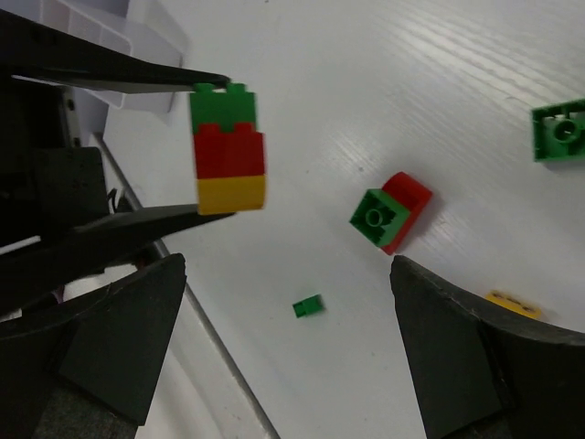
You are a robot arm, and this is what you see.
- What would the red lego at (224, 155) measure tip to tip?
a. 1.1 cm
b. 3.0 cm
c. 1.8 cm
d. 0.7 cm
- b
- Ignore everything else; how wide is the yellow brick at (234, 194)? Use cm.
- 1.6 cm
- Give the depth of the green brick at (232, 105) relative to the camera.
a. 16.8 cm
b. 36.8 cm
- a
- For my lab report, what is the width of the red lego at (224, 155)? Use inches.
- 0.8 in
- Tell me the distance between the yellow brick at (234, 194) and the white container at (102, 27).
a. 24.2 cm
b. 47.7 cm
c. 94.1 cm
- b
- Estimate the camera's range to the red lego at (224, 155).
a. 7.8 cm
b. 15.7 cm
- b
